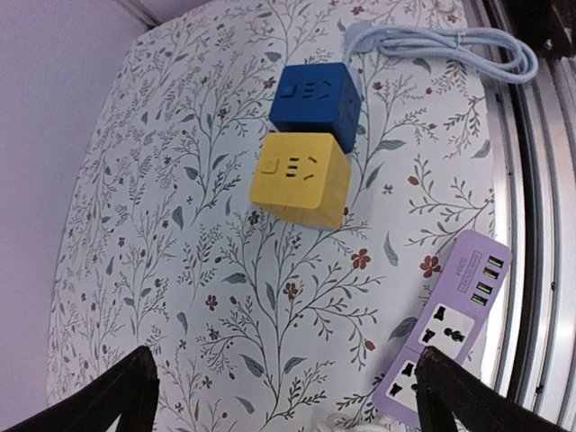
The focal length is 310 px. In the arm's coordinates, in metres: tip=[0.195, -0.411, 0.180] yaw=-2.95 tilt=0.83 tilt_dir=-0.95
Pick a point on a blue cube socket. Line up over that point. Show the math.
Blue cube socket: at (317, 99)
Going straight down, the gripper lands at: (370, 328)
Offset right in the image ≈ -0.015 m
Offset up in the image ≈ 0.175 m
Image right, in the arm's axes = (cos(yaw), sin(yaw)) = (cos(-2.95), sin(-2.95)) = (-0.982, -0.190)
Image up, in the arm's axes = (-sin(yaw), cos(yaw)) = (0.190, -0.982)
Move = offset right * image right + offset up * image up = -0.015 * (-0.982, -0.190) + 0.175 * (0.190, -0.982) = (0.048, -0.169) m
Target = tip + move = (0.195, -0.411) + (0.048, -0.169) = (0.243, -0.580) m
Distance to move = sqrt(0.048^2 + (-0.169)^2) = 0.176 m
Lined up before the move (within 0.02 m)? 0.176 >= 0.02, so no
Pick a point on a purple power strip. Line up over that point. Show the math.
Purple power strip: at (454, 315)
Going straight down, the gripper lands at: (370, 328)
Offset right in the image ≈ 0.071 m
Offset up in the image ≈ 0.008 m
Image right, in the arm's axes = (cos(yaw), sin(yaw)) = (cos(-2.95), sin(-2.95)) = (-0.982, -0.190)
Image up, in the arm's axes = (-sin(yaw), cos(yaw)) = (0.190, -0.982)
Move = offset right * image right + offset up * image up = 0.071 * (-0.982, -0.190) + 0.008 * (0.190, -0.982) = (-0.068, -0.021) m
Target = tip + move = (0.195, -0.411) + (-0.068, -0.021) = (0.127, -0.432) m
Distance to move = sqrt((-0.068)^2 + (-0.021)^2) = 0.071 m
Lined up before the move (within 0.02 m)? 0.071 >= 0.02, so no
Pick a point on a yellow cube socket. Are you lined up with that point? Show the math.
Yellow cube socket: at (301, 180)
Going straight down, the gripper lands at: (370, 328)
Offset right in the image ≈ -0.030 m
Offset up in the image ≈ 0.108 m
Image right, in the arm's axes = (cos(yaw), sin(yaw)) = (cos(-2.95), sin(-2.95)) = (-0.982, -0.190)
Image up, in the arm's axes = (-sin(yaw), cos(yaw)) = (0.190, -0.982)
Move = offset right * image right + offset up * image up = -0.030 * (-0.982, -0.190) + 0.108 * (0.190, -0.982) = (0.050, -0.100) m
Target = tip + move = (0.195, -0.411) + (0.050, -0.100) = (0.245, -0.511) m
Distance to move = sqrt(0.050^2 + (-0.100)^2) = 0.112 m
Lined up (within 0.02 m)? 0.112 >= 0.02, so no
